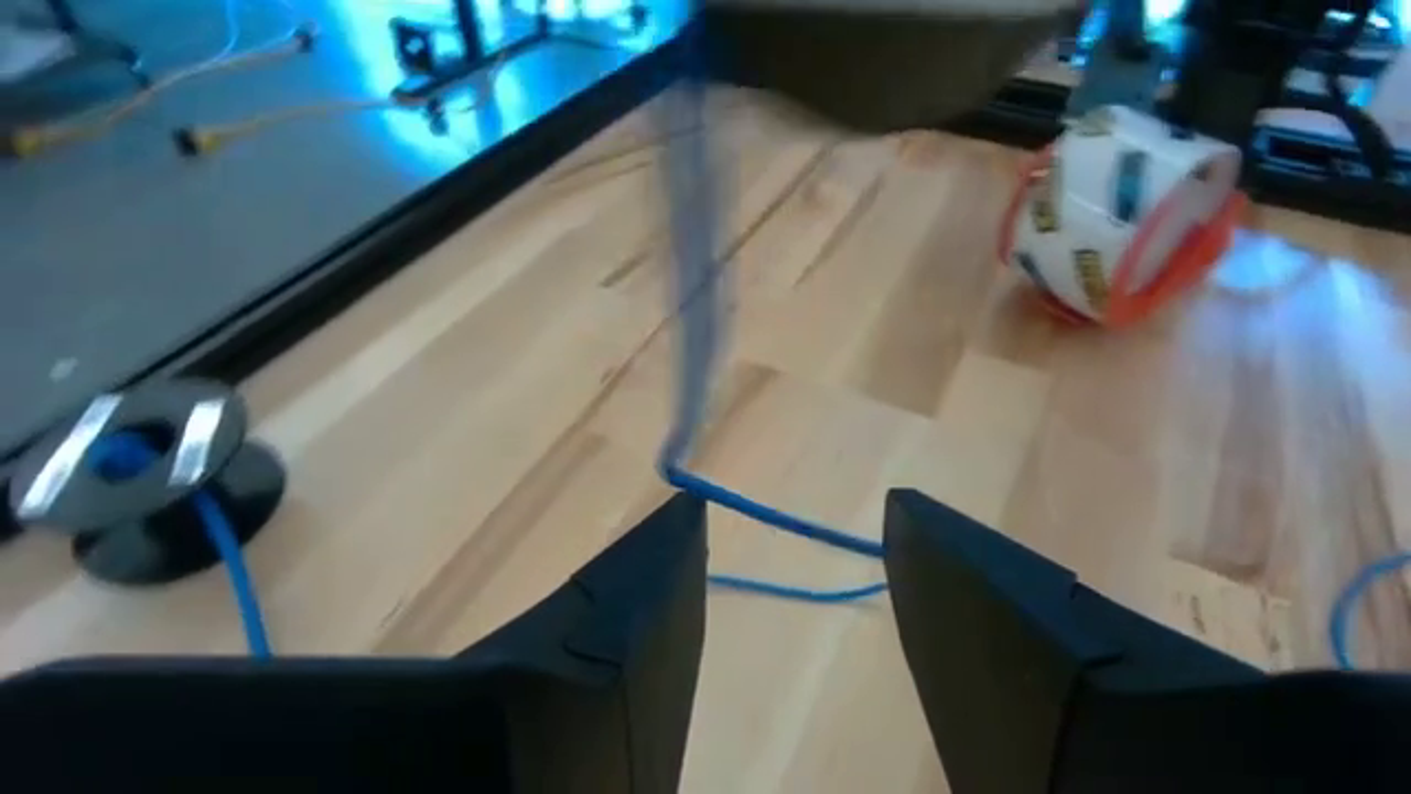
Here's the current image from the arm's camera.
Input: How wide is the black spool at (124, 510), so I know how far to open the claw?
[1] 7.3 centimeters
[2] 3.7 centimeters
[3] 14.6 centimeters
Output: [1]
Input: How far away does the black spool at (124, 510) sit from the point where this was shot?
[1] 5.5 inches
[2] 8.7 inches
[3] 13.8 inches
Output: [2]
